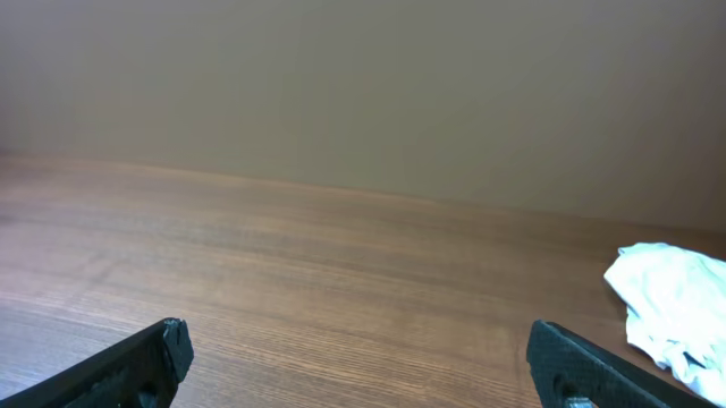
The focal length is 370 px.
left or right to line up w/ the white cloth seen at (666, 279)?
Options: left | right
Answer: right
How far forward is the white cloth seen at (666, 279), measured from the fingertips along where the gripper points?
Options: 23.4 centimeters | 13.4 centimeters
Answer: 23.4 centimeters
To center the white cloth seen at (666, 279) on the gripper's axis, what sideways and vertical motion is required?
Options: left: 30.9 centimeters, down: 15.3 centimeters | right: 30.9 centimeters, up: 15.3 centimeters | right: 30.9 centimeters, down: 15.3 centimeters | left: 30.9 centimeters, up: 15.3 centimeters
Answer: right: 30.9 centimeters, down: 15.3 centimeters
